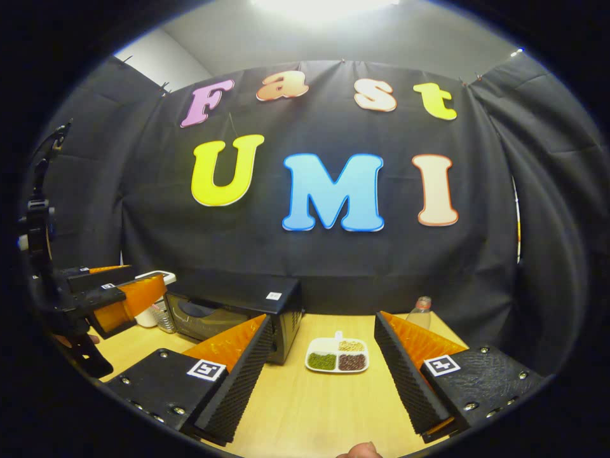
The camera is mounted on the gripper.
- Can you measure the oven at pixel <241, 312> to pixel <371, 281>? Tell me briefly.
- About 0.419 m, straight-line.
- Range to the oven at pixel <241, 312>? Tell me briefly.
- I'd say 0.353 m.
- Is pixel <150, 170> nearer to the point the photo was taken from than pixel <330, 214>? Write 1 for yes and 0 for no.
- 0
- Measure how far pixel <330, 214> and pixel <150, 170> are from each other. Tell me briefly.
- About 0.878 m.
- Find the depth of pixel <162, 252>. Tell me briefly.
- That's 0.726 m.
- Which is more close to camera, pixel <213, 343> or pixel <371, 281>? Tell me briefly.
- I'd say pixel <213, 343>.
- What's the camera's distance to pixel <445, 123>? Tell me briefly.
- It's about 0.555 m away.
